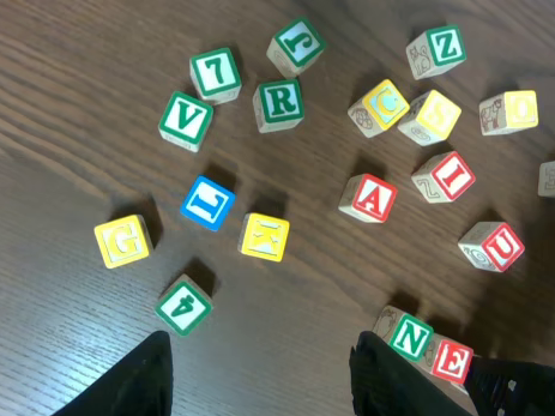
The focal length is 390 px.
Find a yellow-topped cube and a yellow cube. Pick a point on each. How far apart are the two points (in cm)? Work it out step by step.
Yellow-topped cube: at (428, 124), depth: about 30.1 cm
Yellow cube: at (121, 234), depth: about 26.3 cm
Gap across the image: about 24.0 cm
Depth gap = 30.1 - 26.3 = 3.8 cm
Straight-line distance = sqrt(gap across the image^2 + depth gap^2) = sqrt(24.0^2 + 3.8^2) = 24.3 cm
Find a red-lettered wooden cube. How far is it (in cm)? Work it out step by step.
Position in the image: (492, 246)
Opposite edges: (472, 263), (511, 229)
Span in the image = sqrt((511 - 472)^2 + (263 - 229)^2) = 52 px
Physical span: about 4.1 cm
Depth = focal length * physical span / span in the image = 390 * 4.1 / 52 = 30.7 cm
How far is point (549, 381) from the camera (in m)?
0.238
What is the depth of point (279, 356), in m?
0.311
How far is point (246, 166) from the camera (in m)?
0.308
